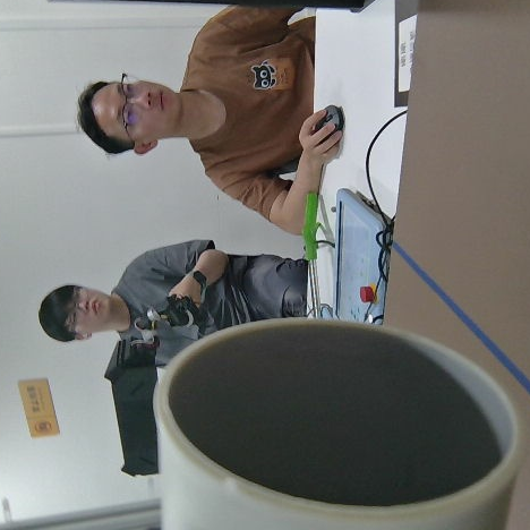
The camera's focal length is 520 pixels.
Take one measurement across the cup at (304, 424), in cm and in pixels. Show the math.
Real size ≈ 8.9 cm
Endpoints: (157, 424), (520, 424)
Apparent size = 520 - 157 = 363 px
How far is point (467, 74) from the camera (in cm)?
44.1
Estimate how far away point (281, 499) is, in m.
0.09
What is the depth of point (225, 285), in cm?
182.6
